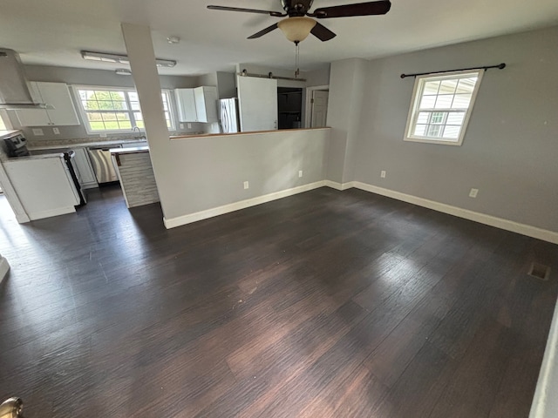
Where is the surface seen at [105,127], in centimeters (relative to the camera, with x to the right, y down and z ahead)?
(-402, -189, 527)

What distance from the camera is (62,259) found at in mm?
2541

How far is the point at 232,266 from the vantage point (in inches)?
94.3

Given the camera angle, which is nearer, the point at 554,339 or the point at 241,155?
the point at 554,339

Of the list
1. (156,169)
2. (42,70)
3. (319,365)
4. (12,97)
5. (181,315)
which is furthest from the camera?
(42,70)

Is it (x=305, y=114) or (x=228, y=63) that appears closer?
(x=228, y=63)

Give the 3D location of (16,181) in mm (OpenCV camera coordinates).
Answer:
(-3766, -393, 3248)

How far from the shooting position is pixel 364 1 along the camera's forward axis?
6.50ft

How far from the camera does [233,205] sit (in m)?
3.76

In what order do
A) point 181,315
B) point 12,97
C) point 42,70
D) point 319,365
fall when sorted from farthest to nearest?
point 42,70
point 12,97
point 181,315
point 319,365

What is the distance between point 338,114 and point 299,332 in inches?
156

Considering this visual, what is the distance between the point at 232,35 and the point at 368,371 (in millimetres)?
3590

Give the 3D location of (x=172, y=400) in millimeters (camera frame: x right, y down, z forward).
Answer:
(-606, 1086, 1286)

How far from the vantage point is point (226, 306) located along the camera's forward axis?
1913 millimetres

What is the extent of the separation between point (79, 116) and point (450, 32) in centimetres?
671

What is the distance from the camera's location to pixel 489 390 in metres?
1.32

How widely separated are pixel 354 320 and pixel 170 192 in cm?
270

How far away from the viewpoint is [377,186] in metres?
4.49

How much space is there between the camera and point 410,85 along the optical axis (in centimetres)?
365

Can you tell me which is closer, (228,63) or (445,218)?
(445,218)

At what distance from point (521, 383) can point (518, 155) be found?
2.79m

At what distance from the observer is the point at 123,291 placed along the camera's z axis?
208 centimetres

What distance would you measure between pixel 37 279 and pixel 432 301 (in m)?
3.70
